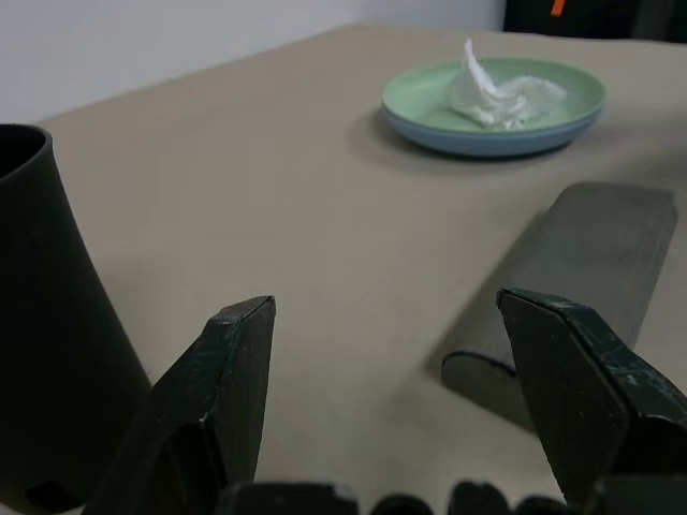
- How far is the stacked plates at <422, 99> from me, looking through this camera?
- 16.8 inches
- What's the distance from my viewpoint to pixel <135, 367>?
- 6.3 inches
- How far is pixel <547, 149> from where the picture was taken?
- 13.4 inches
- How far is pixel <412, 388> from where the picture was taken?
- 7.1 inches
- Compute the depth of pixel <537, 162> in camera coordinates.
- 12.9 inches
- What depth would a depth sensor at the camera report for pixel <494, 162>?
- 13.1 inches
